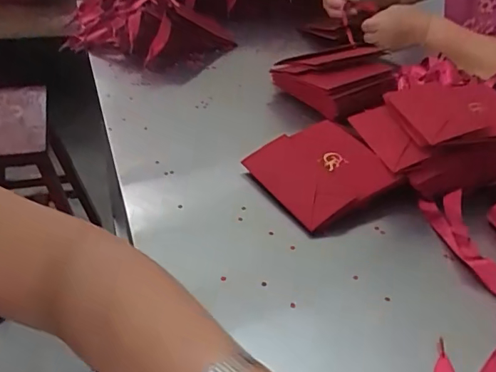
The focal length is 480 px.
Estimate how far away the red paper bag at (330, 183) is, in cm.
57.0
